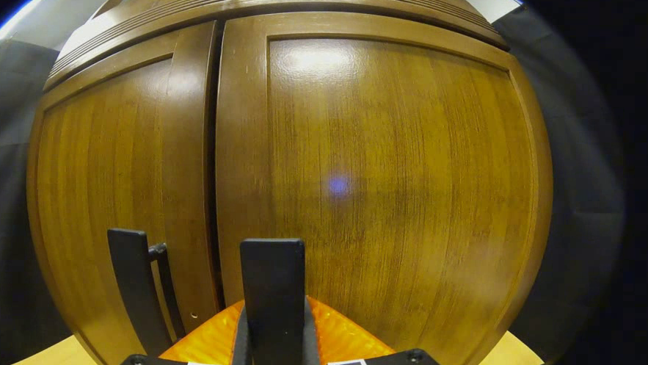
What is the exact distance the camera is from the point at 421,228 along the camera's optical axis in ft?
0.50

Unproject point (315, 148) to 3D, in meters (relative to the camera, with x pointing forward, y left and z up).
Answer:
(0.145, 0.004, 0.024)

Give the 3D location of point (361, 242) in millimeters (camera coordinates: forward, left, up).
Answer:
(149, -26, -44)

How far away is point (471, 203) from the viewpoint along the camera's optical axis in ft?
0.52

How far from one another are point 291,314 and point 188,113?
15.4cm

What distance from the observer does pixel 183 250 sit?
0.434 ft

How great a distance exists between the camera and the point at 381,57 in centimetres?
14.8

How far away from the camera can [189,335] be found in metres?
0.07

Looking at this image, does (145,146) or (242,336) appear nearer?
(242,336)

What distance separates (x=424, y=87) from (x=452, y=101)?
0.03m

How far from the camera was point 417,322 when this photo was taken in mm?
156

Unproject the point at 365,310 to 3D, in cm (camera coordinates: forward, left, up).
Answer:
(15.1, -3.6, -10.6)

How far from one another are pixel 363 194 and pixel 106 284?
24.7 centimetres

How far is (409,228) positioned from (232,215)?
118mm

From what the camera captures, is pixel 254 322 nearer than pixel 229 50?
Yes

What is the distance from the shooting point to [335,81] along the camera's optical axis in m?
0.15

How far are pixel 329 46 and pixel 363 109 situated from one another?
2.33 inches

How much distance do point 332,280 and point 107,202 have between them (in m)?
0.19

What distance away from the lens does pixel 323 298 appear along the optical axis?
148 millimetres

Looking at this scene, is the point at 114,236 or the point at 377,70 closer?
the point at 114,236

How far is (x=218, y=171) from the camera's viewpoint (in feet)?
0.45
